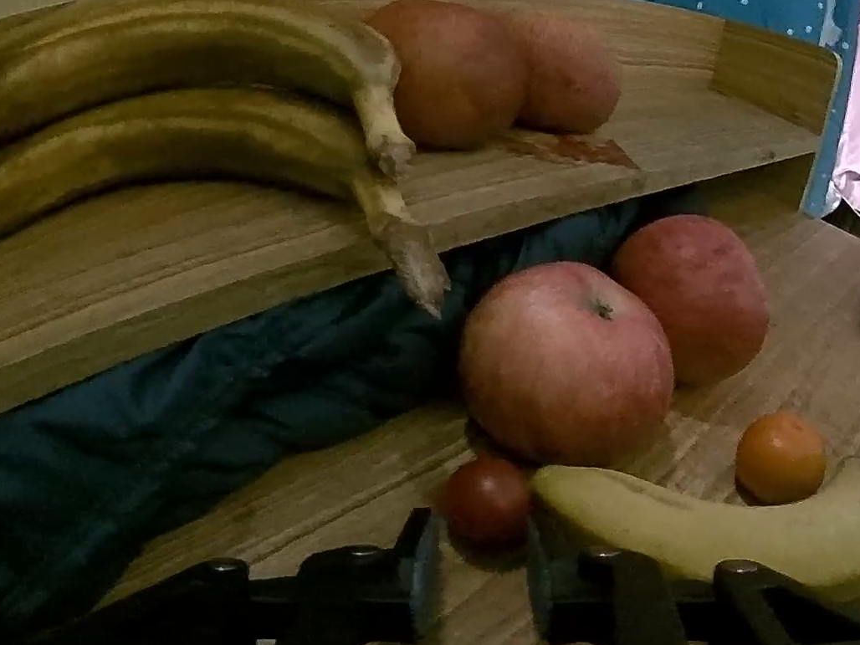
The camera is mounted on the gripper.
If this photo were mirrored left to right, would the banana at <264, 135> end up on the right half? Format: JSON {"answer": "yes"}
If the orange at <780, 453> and the banana were packed into a tray keeping their left-to-right order from the photo, which end would the banana go in, right or left? Format: JSON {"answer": "left"}
If y counts upward from the bottom of the image, does max(y of the banana, y of the cherry tomato at <487, 494>) equal the y of the banana? Format: JSON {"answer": "yes"}
Sweeping the orange at <780, 453> away from the cherry tomato at <487, 494> means moving it which way in the image, right or left? Format: JSON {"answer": "right"}
